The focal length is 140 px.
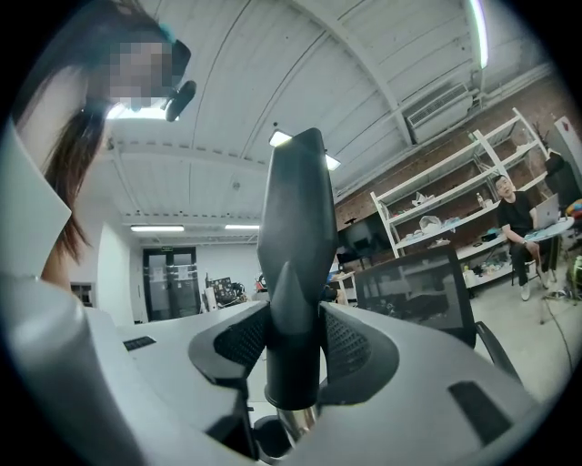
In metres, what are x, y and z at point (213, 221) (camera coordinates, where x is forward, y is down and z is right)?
(3.505, -0.439, -2.255)

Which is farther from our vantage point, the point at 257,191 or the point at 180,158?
the point at 257,191

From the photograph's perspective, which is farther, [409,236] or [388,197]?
[388,197]

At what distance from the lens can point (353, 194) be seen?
10.860ft

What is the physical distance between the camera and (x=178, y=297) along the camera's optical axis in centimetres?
375.8

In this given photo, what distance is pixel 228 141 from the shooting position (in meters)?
1.693

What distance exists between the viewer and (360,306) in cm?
60.8

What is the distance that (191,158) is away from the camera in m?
1.531

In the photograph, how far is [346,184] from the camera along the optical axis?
11.549 feet

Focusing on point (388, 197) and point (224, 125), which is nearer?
point (224, 125)

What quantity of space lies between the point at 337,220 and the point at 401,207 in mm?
1660

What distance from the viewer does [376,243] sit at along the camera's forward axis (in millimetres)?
2473

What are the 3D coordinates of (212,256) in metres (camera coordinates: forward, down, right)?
(4.851, 0.728, -3.166)

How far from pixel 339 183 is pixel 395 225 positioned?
175.3 centimetres

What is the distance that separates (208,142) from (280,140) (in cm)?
109.0

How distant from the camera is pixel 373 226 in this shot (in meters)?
2.495

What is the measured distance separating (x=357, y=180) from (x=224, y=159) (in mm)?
2959
